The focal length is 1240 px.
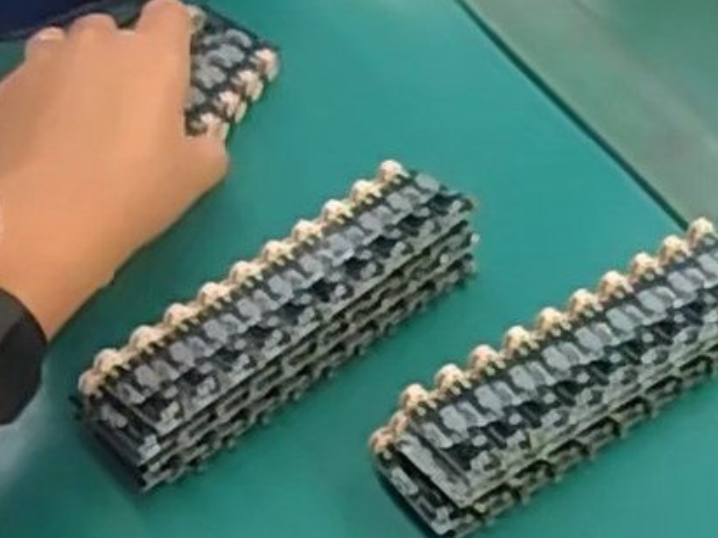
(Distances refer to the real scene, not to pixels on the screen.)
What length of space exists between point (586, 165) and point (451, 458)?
0.183 meters

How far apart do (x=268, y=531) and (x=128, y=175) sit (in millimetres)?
133

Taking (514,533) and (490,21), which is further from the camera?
(490,21)

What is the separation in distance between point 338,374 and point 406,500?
6.6 cm

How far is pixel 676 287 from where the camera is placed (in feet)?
1.552

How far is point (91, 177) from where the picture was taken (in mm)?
428

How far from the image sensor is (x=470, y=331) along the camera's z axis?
48.6 cm

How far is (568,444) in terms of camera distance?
43.0 cm

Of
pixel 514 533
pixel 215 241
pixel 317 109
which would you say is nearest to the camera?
pixel 514 533

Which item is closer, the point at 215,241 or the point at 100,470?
the point at 100,470

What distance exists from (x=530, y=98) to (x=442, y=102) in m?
0.040

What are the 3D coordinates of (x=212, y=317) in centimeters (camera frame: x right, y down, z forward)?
(-5.3, 1.8, 45.0)

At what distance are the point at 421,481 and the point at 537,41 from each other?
0.270 m

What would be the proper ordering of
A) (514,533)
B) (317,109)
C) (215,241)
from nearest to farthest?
(514,533), (215,241), (317,109)

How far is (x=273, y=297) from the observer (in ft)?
1.499

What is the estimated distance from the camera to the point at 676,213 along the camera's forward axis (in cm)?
52.5

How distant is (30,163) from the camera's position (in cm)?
43.2

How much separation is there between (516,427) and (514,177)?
155mm

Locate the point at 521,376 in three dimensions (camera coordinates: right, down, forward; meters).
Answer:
(0.058, 0.038, 0.444)

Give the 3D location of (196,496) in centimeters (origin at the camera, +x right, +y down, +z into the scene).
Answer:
(-5.7, 8.0, 43.1)

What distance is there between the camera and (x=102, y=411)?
1.400 feet

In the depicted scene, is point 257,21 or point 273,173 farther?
point 257,21

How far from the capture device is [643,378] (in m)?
0.447
